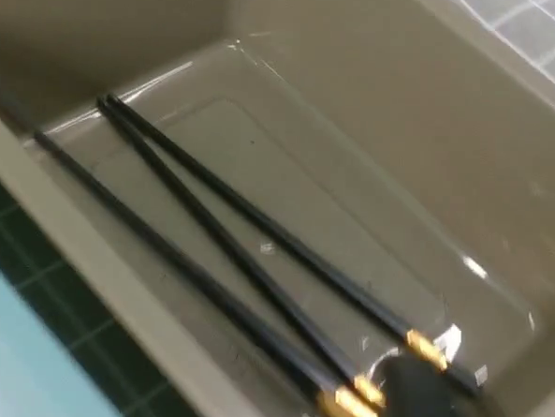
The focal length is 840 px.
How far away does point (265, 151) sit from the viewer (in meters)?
0.430

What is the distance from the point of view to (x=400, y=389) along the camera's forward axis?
0.347 feet

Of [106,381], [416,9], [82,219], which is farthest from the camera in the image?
[416,9]

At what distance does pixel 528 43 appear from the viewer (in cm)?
51.7

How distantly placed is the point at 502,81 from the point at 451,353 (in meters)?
0.123

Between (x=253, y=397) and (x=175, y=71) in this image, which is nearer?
(x=253, y=397)

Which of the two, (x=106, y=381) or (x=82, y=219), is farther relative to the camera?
(x=106, y=381)

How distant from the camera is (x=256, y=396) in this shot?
356mm

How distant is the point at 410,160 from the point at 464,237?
48mm

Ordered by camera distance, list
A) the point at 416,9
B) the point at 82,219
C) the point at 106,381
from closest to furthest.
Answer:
the point at 82,219 → the point at 106,381 → the point at 416,9

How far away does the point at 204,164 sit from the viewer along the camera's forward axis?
1.371ft

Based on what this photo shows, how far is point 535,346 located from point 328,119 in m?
0.153

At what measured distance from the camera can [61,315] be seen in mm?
358

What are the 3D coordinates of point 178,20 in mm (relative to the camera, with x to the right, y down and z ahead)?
(-52, -99, 439)

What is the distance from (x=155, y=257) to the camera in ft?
1.255

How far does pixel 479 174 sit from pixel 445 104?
3.8 cm

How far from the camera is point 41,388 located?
25.3 centimetres

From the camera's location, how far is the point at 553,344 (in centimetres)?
38.3

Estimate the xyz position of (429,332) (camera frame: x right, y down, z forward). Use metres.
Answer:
(0.069, 0.056, 0.389)

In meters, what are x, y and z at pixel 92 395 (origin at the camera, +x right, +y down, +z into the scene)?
(-0.056, 0.056, 0.252)

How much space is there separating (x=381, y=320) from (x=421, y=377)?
0.280 m

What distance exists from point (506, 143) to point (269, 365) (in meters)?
0.151

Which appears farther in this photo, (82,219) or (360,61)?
(360,61)
